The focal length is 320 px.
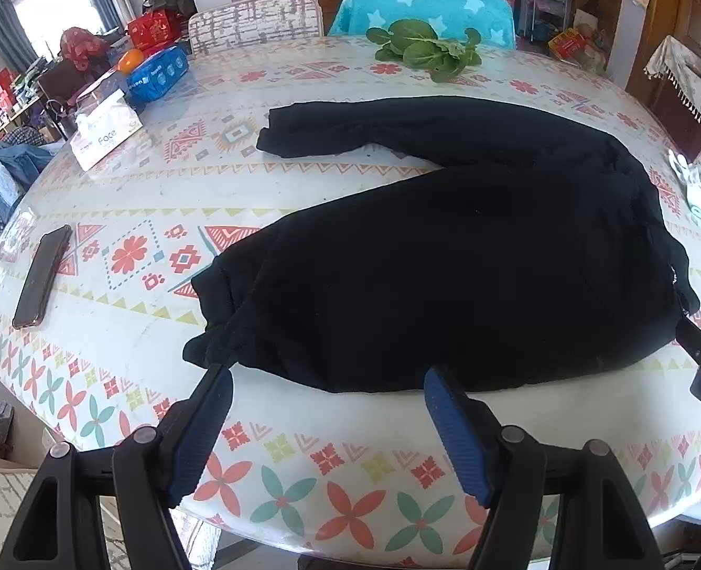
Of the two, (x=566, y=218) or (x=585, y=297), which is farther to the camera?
(x=566, y=218)

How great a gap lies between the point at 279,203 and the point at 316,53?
451 millimetres

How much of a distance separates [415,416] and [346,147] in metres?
0.29

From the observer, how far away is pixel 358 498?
179 mm

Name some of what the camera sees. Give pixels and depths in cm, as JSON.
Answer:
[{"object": "table", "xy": [310, 477], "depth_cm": 18.8}]

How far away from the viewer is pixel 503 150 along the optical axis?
1.036 ft

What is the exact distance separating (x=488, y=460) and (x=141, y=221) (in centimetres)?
40.3

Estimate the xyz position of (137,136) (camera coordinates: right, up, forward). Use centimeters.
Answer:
(-38.0, 27.0, 44.1)

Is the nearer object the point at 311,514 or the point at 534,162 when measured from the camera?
the point at 311,514

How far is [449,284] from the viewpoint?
0.793 feet

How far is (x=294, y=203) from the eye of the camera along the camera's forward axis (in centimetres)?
31.1

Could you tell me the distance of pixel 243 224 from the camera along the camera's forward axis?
30.3 centimetres

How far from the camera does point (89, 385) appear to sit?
223mm

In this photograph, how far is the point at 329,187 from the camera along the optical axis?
0.32 m

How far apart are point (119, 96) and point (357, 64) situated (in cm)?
44.3

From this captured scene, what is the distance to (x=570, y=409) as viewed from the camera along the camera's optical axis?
0.19m

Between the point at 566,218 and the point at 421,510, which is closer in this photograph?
the point at 421,510

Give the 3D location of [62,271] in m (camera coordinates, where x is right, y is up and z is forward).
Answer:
(-0.379, 0.017, 0.298)
